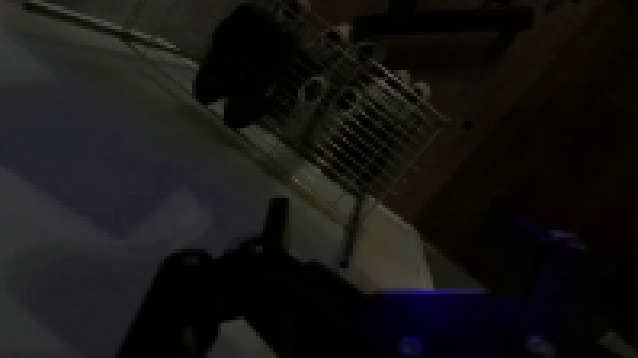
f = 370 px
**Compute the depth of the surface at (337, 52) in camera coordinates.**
The surface at (337, 52) sits 1.45 m from the camera.

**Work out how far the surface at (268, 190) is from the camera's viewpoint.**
The camera depth at the surface at (268, 190) is 1.01 m.

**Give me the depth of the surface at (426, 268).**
In camera coordinates, the surface at (426, 268) has a depth of 1.35 m.

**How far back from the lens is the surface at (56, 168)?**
Looking through the camera, the surface at (56, 168) is about 0.56 m away.

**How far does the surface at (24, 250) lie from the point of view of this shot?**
Along the camera's viewing axis, the surface at (24, 250) is 0.42 m out.

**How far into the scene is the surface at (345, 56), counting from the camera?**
Seen from the camera, the surface at (345, 56) lies at a depth of 1.41 m.

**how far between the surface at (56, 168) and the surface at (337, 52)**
The direct distance between the surface at (56, 168) and the surface at (337, 52) works out to 1.12 m.

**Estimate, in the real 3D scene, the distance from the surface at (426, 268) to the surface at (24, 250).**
The distance separating the surface at (426, 268) and the surface at (24, 250) is roughly 1.20 m.

